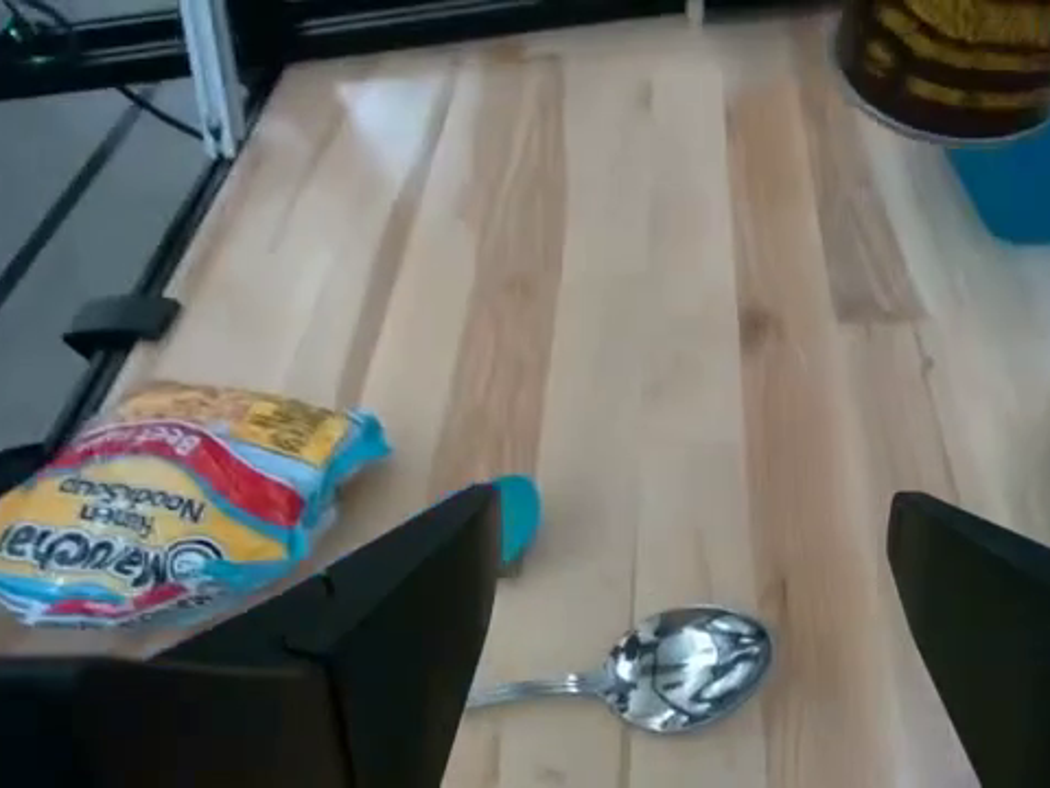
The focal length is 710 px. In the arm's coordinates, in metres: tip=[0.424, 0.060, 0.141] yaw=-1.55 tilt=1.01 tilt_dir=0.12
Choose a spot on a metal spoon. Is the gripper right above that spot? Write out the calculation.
Metal spoon: at (677, 662)
Where the gripper would land: (734, 733)
Offset right in the picture ≈ -0.016 m
Offset up in the picture ≈ 0.017 m
Picture right, in the arm's axes = (cos(yaw), sin(yaw)) = (cos(-1.55), sin(-1.55)) = (0.021, -1.000)
Picture up, in the arm's axes = (-sin(yaw), cos(yaw)) = (1.000, 0.021)
Move = offset right × picture right + offset up × picture up = -0.016 × (0.021, -1.000) + 0.017 × (1.000, 0.021) = (0.017, 0.016) m
Goal = tip + move = (0.424, 0.060) + (0.017, 0.016) = (0.441, 0.076) m
Distance to move = √(0.017² + 0.016²) = 0.023 m
Lined up (within 0.02 m)? 0.023 ≥ 0.02, so no
